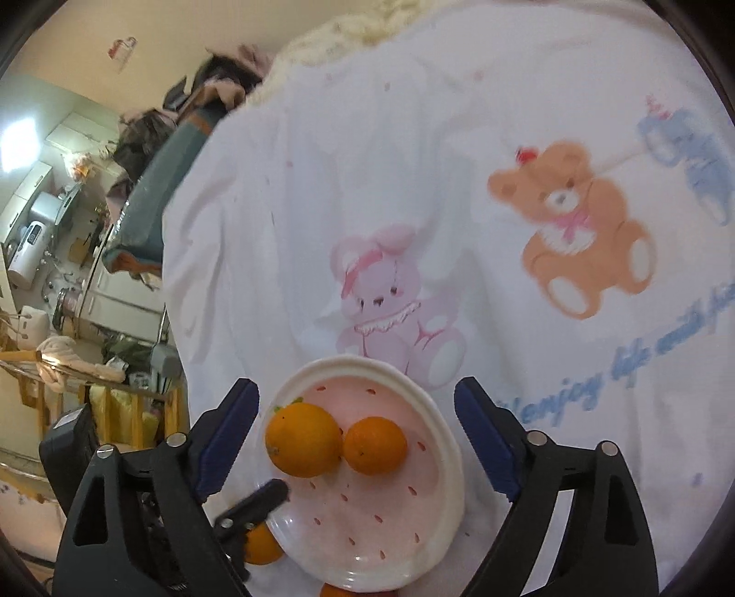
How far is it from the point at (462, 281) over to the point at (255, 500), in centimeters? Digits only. 20
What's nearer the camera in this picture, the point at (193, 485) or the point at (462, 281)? point at (193, 485)
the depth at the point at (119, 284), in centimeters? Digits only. 178
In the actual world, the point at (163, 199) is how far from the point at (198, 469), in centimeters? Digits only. 55
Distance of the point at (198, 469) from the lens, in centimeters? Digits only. 6
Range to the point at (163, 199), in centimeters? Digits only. 42
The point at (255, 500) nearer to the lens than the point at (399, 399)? yes
